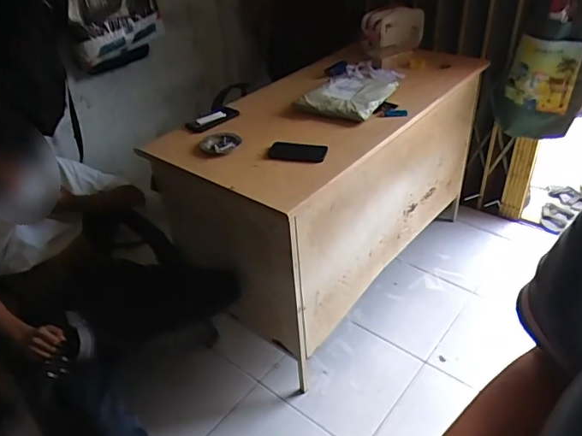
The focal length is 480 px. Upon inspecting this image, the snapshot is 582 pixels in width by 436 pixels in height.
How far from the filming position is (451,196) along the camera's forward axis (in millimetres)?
2000

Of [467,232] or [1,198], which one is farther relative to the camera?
[467,232]

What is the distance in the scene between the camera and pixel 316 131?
1330mm

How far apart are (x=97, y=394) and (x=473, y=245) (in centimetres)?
152.5

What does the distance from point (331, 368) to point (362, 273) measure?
1.104ft

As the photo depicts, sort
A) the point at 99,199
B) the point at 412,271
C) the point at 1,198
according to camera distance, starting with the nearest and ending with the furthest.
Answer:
the point at 1,198 < the point at 99,199 < the point at 412,271

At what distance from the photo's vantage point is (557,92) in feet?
5.474

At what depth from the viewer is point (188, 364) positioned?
1.607 metres

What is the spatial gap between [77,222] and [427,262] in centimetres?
129.5

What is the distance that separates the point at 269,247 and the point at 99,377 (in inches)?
20.07

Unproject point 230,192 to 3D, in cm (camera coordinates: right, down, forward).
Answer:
(-14.3, -6.0, 114.0)

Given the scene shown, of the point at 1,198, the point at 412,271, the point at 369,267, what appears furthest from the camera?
the point at 412,271

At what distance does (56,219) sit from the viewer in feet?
4.512

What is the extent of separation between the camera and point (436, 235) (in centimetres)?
201.4

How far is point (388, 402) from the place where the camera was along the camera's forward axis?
1.477 meters

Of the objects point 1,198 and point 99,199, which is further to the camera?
point 99,199

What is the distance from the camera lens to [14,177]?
1267 millimetres

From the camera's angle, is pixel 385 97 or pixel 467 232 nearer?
pixel 385 97

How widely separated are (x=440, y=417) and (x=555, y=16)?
4.478ft

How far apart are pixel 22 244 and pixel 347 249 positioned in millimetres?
916

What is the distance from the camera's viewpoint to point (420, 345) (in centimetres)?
163.6

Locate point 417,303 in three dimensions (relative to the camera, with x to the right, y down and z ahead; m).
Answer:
(0.475, 0.323, 1.780)

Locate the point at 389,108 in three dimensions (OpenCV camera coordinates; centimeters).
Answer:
(30.4, -33.8, 145.7)
